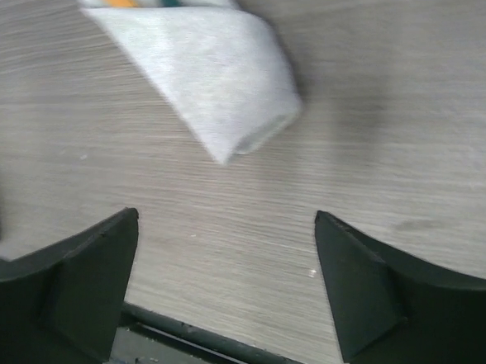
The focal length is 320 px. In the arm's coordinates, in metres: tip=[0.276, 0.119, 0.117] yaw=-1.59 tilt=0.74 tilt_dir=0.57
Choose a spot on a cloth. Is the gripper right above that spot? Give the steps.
Cloth: at (212, 59)
Spot straight below the gripper: (293, 168)
Error right in the image ≈ -0.049 m
Error up in the image ≈ 0.076 m
Image right, in the arm's axes = (cos(yaw), sin(yaw)) = (cos(-1.59), sin(-1.59)) = (-0.019, -1.000)
Image up, in the arm's axes = (-sin(yaw), cos(yaw)) = (1.000, -0.019)
Move = error right × image right + error up × image up = -0.049 × (-0.019, -1.000) + 0.076 × (1.000, -0.019) = (0.077, 0.048) m
New position = tip + move = (0.276, 0.119) + (0.077, 0.048) = (0.353, 0.167) m
Distance to move = √(0.077² + 0.048²) = 0.091 m
Lined up (within 0.02 m)? 0.091 ≥ 0.02, so no
